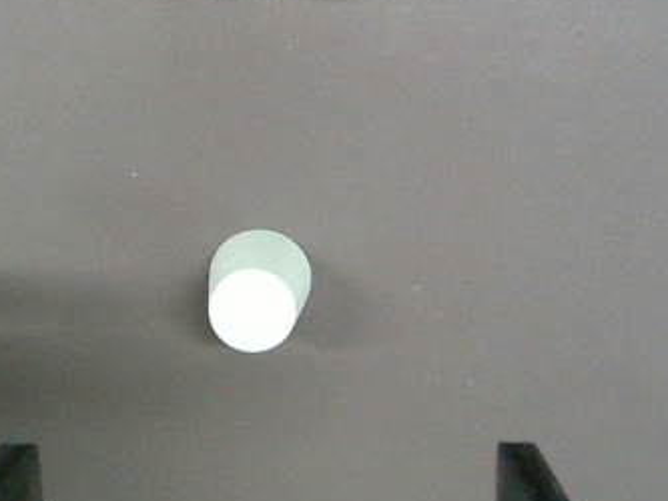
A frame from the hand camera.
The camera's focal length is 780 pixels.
### Camera distance of the surface at x=604, y=187? In cm, please. Reply in plain English.
The depth of the surface at x=604, y=187 is 57.9 cm.

### Find the distance between the surface at x=81, y=357 and the camera. In cm, please. Reply in plain English.
The estimated depth of the surface at x=81, y=357 from the camera is 59.6 cm.

### What's the 3D distance the surface at x=81, y=357 to the surface at x=93, y=357? In cm, please. Reply in plain English.
Straight-line distance, the surface at x=81, y=357 to the surface at x=93, y=357: 0.9 cm.

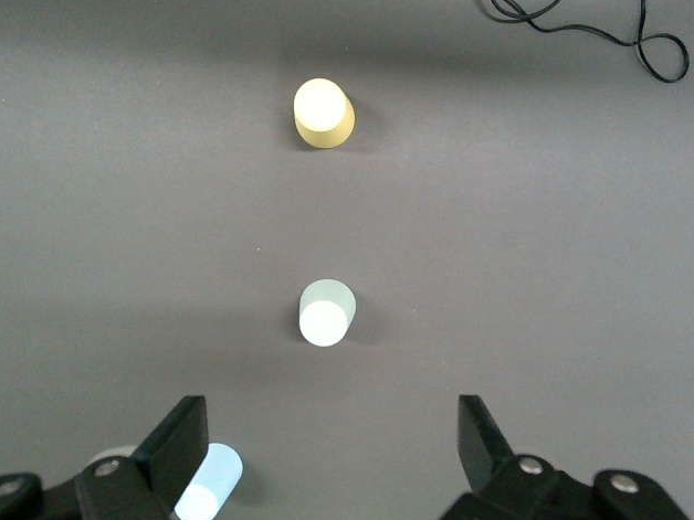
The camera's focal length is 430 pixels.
### Camera distance of the surface at x=506, y=48? In cm, please. Reply in plain English.
The depth of the surface at x=506, y=48 is 53.5 cm.

### Find the distance between the surface at x=322, y=406 and the camera. In cm, please. Reply in plain English.
The estimated depth of the surface at x=322, y=406 from the camera is 61.0 cm.

### What's the 3D distance the surface at x=38, y=112 to the surface at x=506, y=48? In cm, please. Reply in plain English.
Straight-line distance, the surface at x=38, y=112 to the surface at x=506, y=48: 60.9 cm.

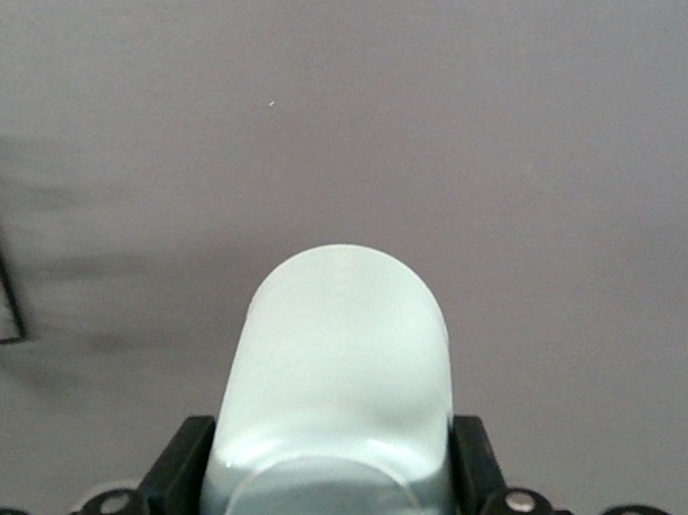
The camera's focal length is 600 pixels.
### Camera distance of the surface at x=511, y=36? In cm, please. Reply in plain English.
The depth of the surface at x=511, y=36 is 48.1 cm.

### Find the distance between the surface at x=431, y=305 and the camera. In cm, please. Reply in plain English.
The estimated depth of the surface at x=431, y=305 from the camera is 17.6 cm.

### What's the 3D distance the surface at x=604, y=39 to the surface at x=153, y=416? In cm, please. Reply in plain English.
Straight-line distance, the surface at x=604, y=39 to the surface at x=153, y=416: 54.3 cm.

